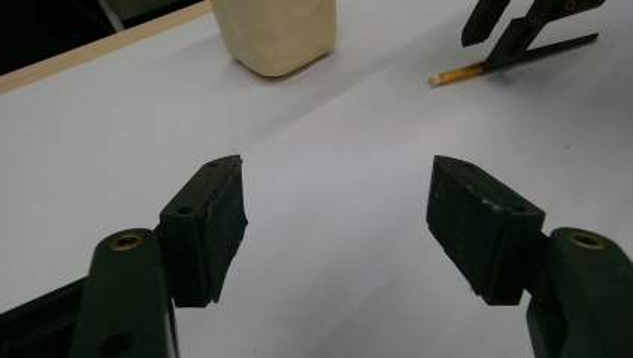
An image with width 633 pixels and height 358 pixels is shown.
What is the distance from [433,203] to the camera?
10.4 cm

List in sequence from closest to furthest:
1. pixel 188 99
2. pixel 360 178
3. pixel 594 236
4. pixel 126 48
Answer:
1. pixel 594 236
2. pixel 360 178
3. pixel 188 99
4. pixel 126 48

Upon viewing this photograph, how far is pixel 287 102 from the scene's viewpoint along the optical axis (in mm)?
250

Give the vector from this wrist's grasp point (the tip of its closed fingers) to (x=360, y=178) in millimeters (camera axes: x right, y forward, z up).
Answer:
(17, 82, 2)

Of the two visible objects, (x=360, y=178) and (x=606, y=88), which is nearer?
(x=360, y=178)

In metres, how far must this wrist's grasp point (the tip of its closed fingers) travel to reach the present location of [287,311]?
0.072

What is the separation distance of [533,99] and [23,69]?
51.2 cm

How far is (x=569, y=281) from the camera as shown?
0.196 ft

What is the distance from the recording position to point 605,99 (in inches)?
8.59

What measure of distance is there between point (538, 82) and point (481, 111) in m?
0.056

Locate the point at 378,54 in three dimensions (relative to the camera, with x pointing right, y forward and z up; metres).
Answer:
(0.054, 0.282, 0.109)

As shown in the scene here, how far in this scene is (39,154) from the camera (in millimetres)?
239

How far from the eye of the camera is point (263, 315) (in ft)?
0.483

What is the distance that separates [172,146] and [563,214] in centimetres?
24.2

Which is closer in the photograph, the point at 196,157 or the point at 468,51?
the point at 196,157

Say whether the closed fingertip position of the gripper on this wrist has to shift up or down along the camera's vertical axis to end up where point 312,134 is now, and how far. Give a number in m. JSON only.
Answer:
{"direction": "up", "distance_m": 0.032}

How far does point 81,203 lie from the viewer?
0.203m

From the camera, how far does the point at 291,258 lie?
0.164m

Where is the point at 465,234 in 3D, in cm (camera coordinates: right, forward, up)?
(4.0, 8.7, -1.5)

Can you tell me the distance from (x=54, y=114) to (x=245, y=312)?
253 millimetres

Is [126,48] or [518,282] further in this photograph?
[126,48]

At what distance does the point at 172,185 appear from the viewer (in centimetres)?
20.5

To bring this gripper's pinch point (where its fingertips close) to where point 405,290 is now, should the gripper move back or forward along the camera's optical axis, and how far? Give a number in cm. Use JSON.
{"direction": "forward", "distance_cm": 3.7}

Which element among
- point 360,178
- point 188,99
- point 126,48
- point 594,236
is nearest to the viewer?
point 594,236

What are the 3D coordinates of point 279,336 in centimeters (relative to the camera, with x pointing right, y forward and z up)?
(-1.6, 14.1, -6.9)

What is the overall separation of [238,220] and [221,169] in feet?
0.053

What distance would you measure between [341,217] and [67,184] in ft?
0.605
